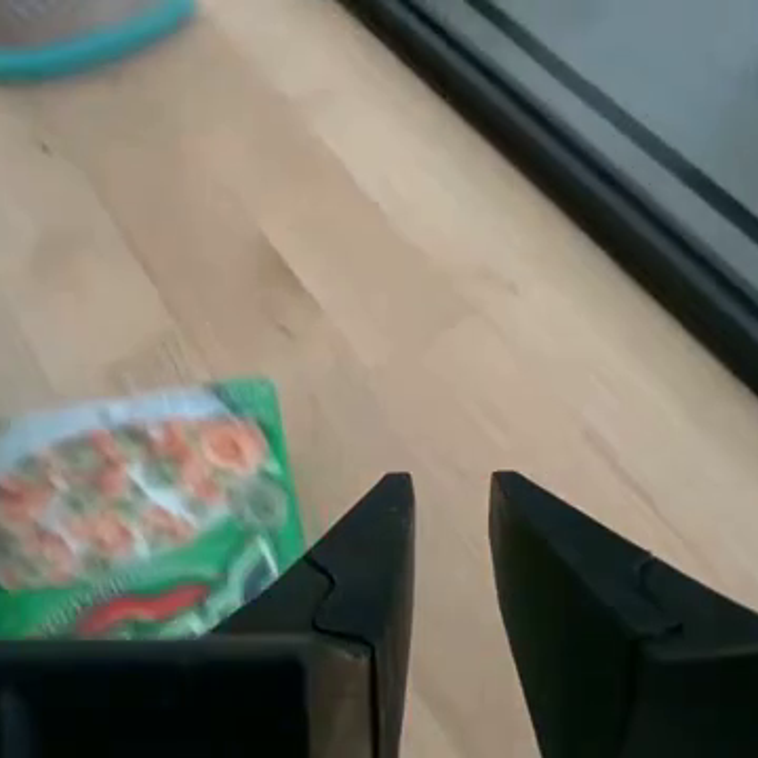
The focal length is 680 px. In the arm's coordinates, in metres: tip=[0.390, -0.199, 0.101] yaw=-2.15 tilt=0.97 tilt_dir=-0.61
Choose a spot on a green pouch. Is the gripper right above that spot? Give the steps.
Green pouch: pixel (137, 506)
Going straight down, the gripper lands at: (405, 648)
Gap right in the image ≈ -0.067 m
Gap up in the image ≈ 0.021 m
Image right, in the arm's axes = (cos(yaw), sin(yaw)) = (cos(-2.15), sin(-2.15)) = (-0.547, -0.837)
Image up, in the arm's axes = (-sin(yaw), cos(yaw)) = (0.837, -0.547)
Move = gap right × image right + gap up × image up = -0.067 × (-0.547, -0.837) + 0.021 × (0.837, -0.547) = (0.054, 0.045) m
New position = tip + move = (0.390, -0.199) + (0.054, 0.045) = (0.444, -0.154) m
Distance to move = √(0.054² + 0.045²) = 0.070 m
Lined up (within 0.02 m)? 0.070 ≥ 0.02, so no
